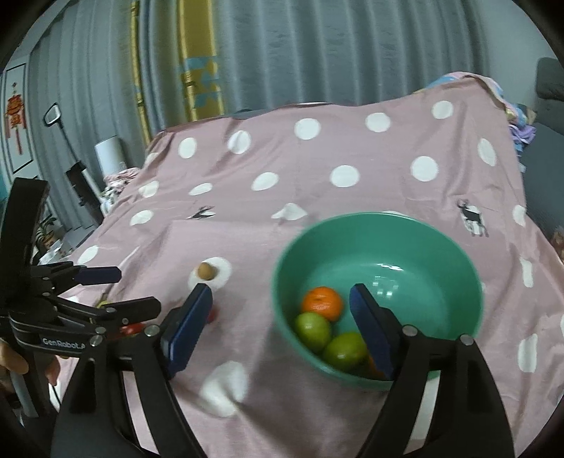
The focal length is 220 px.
point (286, 395) z-depth:
153mm
distance from point (274, 111) to point (286, 395):
649mm
lens-to-point (258, 134) distance:
577mm
depth reading for point (221, 300):
262mm
point (274, 111) distance to camera:
569mm
